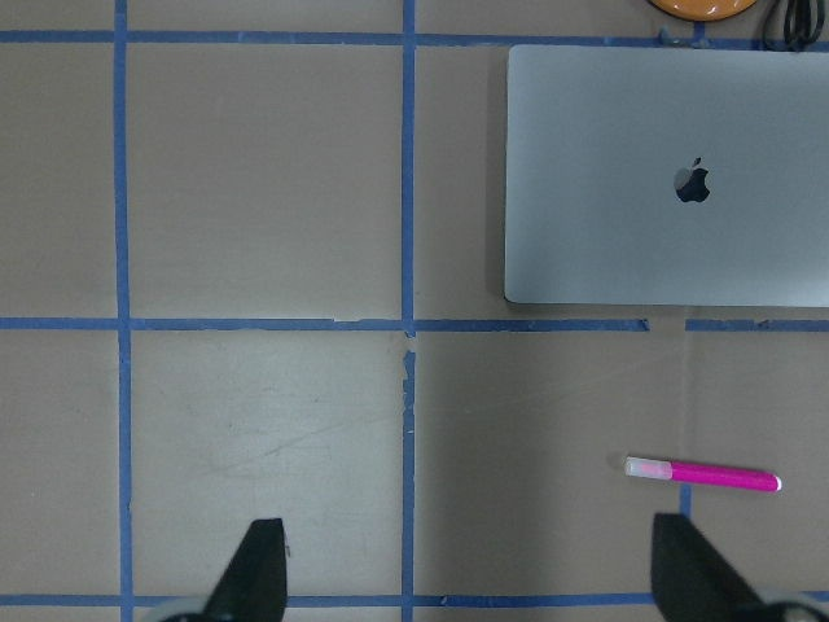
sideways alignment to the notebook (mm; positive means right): +194
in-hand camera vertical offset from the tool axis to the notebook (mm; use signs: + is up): +138
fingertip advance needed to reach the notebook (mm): 359
